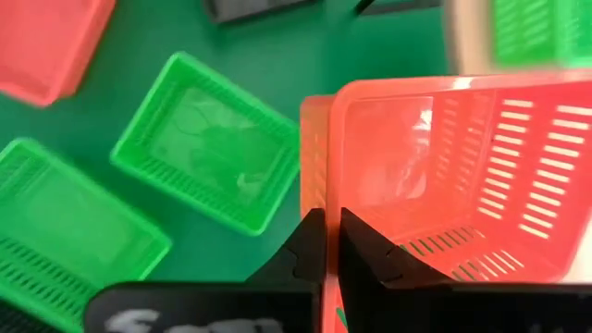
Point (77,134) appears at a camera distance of 28.8 centimetres.
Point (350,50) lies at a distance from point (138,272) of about 32.5 centimetres.
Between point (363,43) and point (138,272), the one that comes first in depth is point (138,272).
